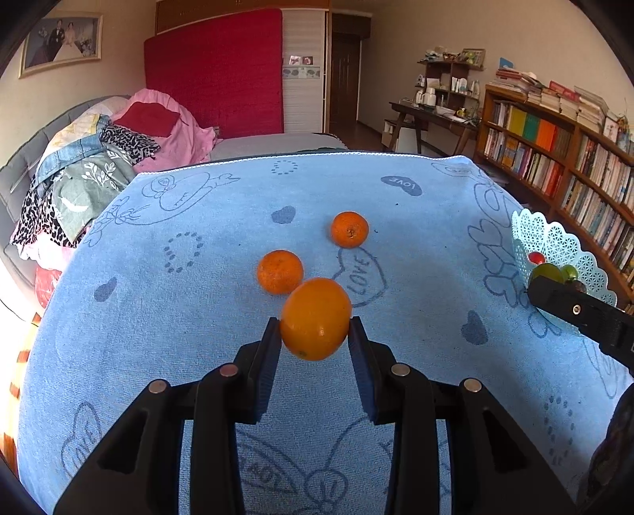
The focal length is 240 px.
the blue towel at (159,294) z distance from camera - 19.9 cm
width across the smooth round orange fruit at (316,313) - 3.3 cm
the smooth round orange fruit at (316,313) depth value - 11.0 cm
